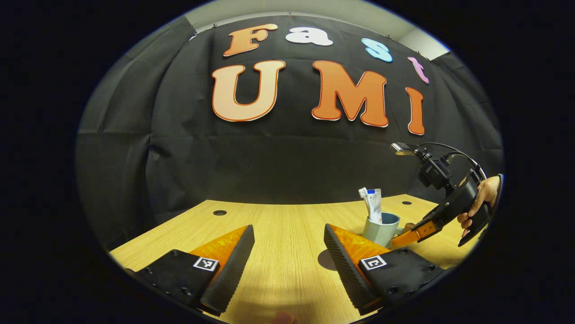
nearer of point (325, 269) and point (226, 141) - Point (325, 269)
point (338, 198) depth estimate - 63 cm
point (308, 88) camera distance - 51 cm
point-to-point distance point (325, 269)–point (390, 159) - 65 cm
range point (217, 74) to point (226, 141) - 39 cm
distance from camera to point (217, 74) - 49 cm
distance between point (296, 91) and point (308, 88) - 5 cm
